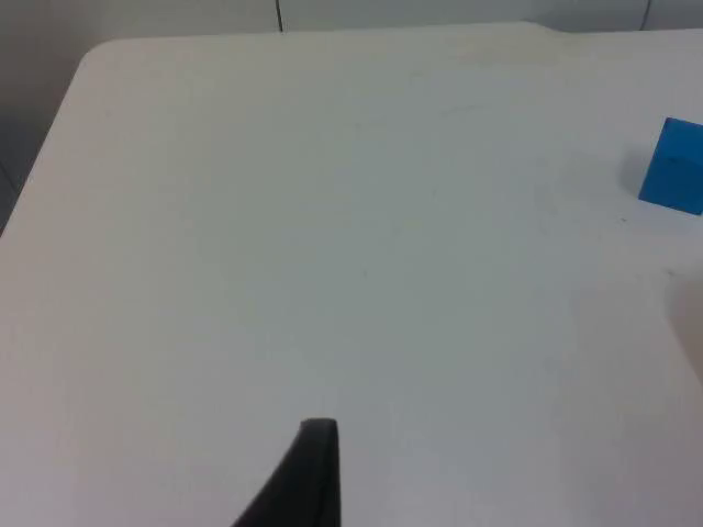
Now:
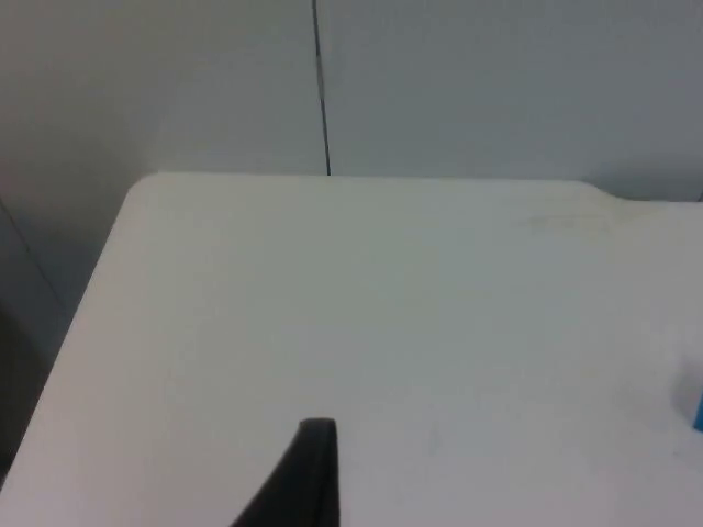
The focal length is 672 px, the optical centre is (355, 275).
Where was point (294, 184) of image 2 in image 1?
[250, 43]
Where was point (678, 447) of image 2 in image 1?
[627, 214]
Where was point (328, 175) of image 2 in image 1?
[282, 31]
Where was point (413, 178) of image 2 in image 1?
[366, 30]
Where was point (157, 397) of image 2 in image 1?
[128, 215]
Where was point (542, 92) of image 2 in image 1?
out of view
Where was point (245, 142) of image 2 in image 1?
out of view
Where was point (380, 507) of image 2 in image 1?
[350, 280]
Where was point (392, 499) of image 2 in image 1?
[361, 273]
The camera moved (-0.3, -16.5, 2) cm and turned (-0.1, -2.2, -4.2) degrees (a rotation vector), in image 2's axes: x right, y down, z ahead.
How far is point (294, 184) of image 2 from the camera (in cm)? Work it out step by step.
In image 1: (250, 43)
Lens distortion: small
Without the rotation = (250, 43) rotated by (0.1, 2.2, 4.2) degrees = (293, 37)
Shift in y = 37 − 184 = -147 px
Pixels from centre = 37 − 275 = -238 px
Depth = (focal length × move down − pixels from centre × move ahead) / shift = (672 × (-16.5) − (-238) × 2) / (-147) = (-11088 − (-476)) / (-147) = -10612 / (-147) = 72.2 cm
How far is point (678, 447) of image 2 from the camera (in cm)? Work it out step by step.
In image 1: (627, 214)
Lens distortion: small
Without the rotation = (627, 214) rotated by (0.1, 2.2, 4.2) degrees = (661, 233)
Shift in y = 233 − 447 = -214 px
Pixels from centre = 233 − 275 = -42 px
Depth = (focal length × move down − pixels from centre × move ahead) / shift = (672 × (-16.5) − (-42) × 2) / (-214) = (-11088 − (-84)) / (-214) = -11004 / (-214) = 51.4 cm
